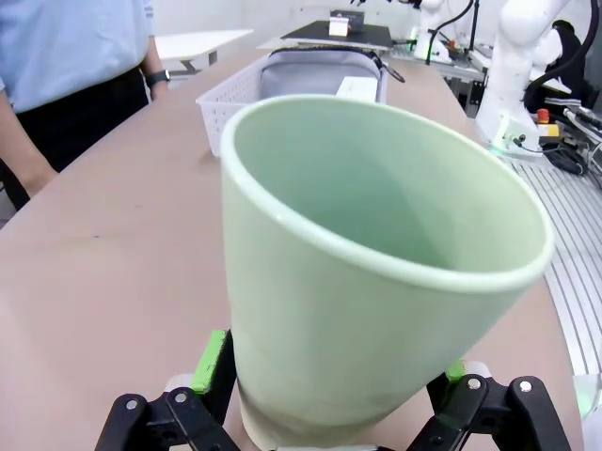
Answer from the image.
The spot at (480, 326): less than 6 inches from camera? Yes or no?

yes

Next: the spot at (182, 295) or the spot at (294, 285), which is closer to the camera? Tell me briefly.

It's the spot at (294, 285).

Checking: how far is the spot at (36, 291) from my camera right now in inches? A rough figure will do. Tell me briefly.

About 9 inches from the camera.

Report the depth value at the spot at (329, 214). (Unit: inches) A rough figure will do. Tell me briefly.

The spot at (329, 214) sits about 5 inches away.

Estimate the true distance between the spot at (535, 151) and the spot at (329, 214). (Unit: inches) A rough figure will do. Tell me briefly.

About 31 inches, straight-line.

